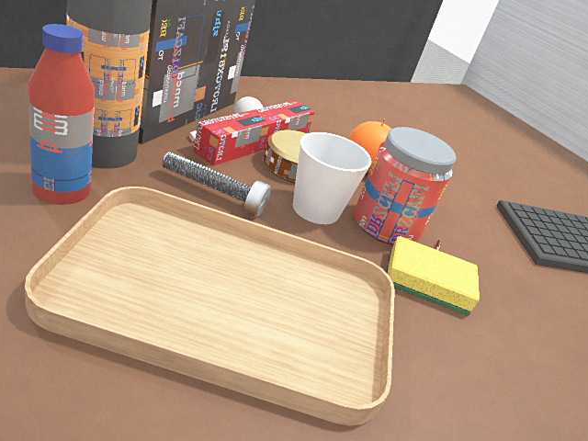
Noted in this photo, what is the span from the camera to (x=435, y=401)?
16.96 inches

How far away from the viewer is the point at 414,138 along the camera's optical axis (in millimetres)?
575

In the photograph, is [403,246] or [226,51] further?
[226,51]

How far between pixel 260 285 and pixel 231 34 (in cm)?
38.0

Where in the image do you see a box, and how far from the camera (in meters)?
[248, 130], 0.655 meters

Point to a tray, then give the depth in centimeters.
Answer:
(222,303), 45.5 centimeters

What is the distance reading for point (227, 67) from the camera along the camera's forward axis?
0.731m

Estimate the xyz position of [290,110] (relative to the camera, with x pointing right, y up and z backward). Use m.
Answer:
(-0.004, 0.155, -0.732)

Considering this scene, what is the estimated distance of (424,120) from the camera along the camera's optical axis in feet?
3.164

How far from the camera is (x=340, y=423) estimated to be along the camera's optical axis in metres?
0.389

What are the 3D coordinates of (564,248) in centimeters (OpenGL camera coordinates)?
(35.5, -3.7, -66.8)

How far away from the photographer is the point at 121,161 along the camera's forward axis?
22.96 inches

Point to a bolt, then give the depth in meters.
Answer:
(220, 183), 0.571 meters

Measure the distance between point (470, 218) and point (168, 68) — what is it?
17.19 inches

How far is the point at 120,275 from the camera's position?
0.452 metres

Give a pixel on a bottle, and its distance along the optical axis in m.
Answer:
[61,118], 0.459 m

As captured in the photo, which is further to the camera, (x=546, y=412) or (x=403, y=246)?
(x=403, y=246)

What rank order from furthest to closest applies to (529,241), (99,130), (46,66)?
(529,241) > (99,130) > (46,66)

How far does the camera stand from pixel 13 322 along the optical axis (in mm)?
391

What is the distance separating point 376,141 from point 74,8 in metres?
0.381

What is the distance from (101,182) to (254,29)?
2.060 feet
